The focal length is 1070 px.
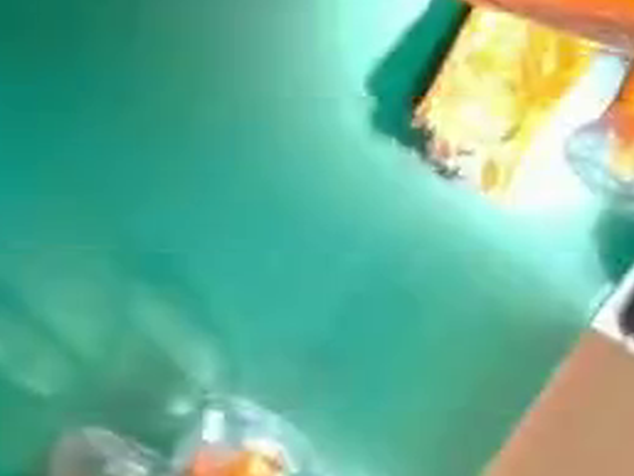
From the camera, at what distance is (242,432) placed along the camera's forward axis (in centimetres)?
42.6

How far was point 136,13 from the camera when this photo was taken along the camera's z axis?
0.292 meters

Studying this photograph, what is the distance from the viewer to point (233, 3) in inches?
12.70

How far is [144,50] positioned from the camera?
11.87 inches

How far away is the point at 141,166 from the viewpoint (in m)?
0.328

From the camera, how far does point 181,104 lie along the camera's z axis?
0.327 meters
